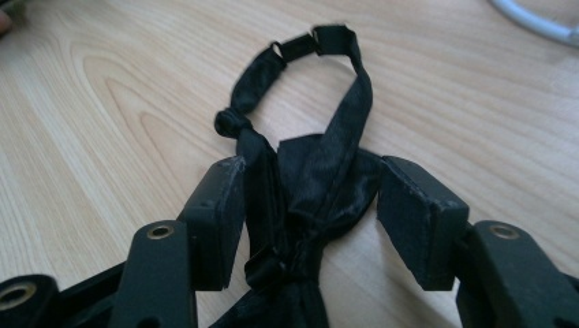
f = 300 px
Query: In this image, which is closer: the spot at pixel x=253, y=135 or the spot at pixel x=23, y=107?
Result: the spot at pixel x=253, y=135
Query: Estimate the camera's range to the spot at pixel x=309, y=92.
Result: 0.150 meters
Query: Depth estimate for the spot at pixel x=368, y=279, please.
Result: 0.101 meters
Query: Range to the spot at pixel x=533, y=88?
Result: 0.125 meters
Query: Say which is nearer to the lens: the spot at pixel x=262, y=211 or the spot at pixel x=201, y=205.
Result: the spot at pixel x=201, y=205
Query: What's the straight distance from the spot at pixel x=309, y=92 over to the spot at pixel x=201, y=205?
Result: 0.097 meters
Query: Distance, the spot at pixel x=533, y=88 to the spot at pixel x=262, y=211?
Result: 0.125 meters
